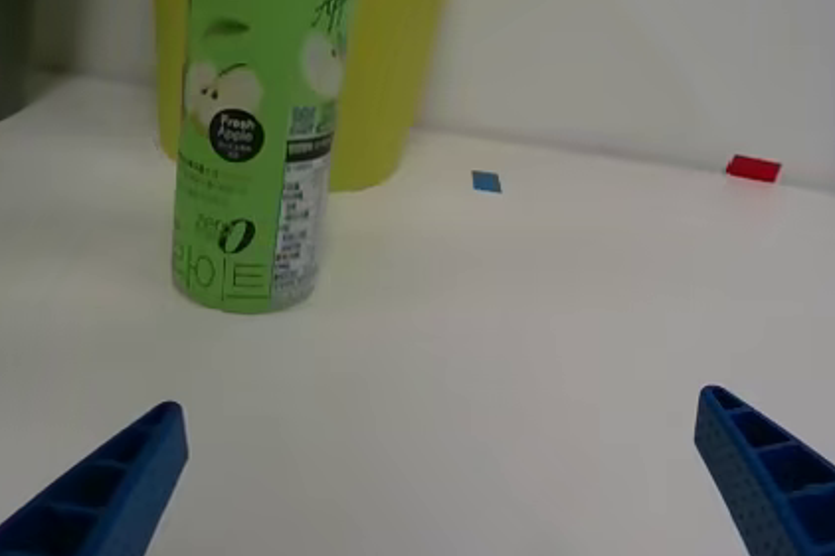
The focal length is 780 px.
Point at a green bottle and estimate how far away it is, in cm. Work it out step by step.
Location: (272, 6)
Opposite edges: (188, 36), (346, 47)
Span in pixels = sqrt((346 - 188)^2 + (47 - 36)^2) = 158 px
Real span: about 6.0 cm
Distance from the camera = focal length * real span / span in pixels = 780 * 6.0 / 158 = 29.6 cm
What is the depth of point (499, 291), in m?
0.390
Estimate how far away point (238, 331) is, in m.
0.316
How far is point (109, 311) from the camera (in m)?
0.314
